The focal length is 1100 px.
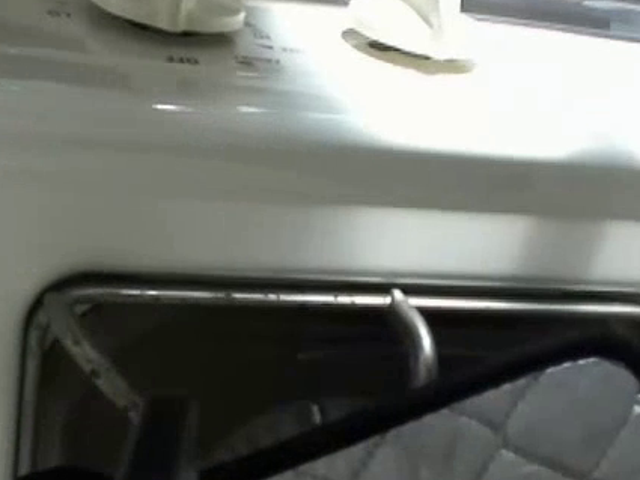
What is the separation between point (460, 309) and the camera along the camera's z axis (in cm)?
34.0

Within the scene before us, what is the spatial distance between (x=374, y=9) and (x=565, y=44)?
93mm

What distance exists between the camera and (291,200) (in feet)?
1.025

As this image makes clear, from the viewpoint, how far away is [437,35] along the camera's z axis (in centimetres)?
36.5

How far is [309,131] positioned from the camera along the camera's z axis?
12.13 inches

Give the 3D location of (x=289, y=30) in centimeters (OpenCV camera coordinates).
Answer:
(-1.0, -7.0, 37.6)

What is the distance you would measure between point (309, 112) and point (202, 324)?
0.067 metres

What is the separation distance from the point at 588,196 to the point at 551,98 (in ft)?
0.137

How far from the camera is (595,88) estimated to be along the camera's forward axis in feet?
1.277

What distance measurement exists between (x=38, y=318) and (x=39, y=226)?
0.026 m

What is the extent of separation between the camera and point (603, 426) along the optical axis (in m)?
0.328

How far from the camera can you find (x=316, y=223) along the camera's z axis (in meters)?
0.317

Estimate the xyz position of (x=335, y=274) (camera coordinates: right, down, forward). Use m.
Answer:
(0.004, 0.010, 0.325)

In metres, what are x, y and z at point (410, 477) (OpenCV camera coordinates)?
(0.025, 0.068, 0.311)

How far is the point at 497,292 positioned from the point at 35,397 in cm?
14.4

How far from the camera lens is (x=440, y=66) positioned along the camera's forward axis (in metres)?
0.369

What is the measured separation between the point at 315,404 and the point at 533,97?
0.123 meters

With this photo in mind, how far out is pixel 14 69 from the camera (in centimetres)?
29.0
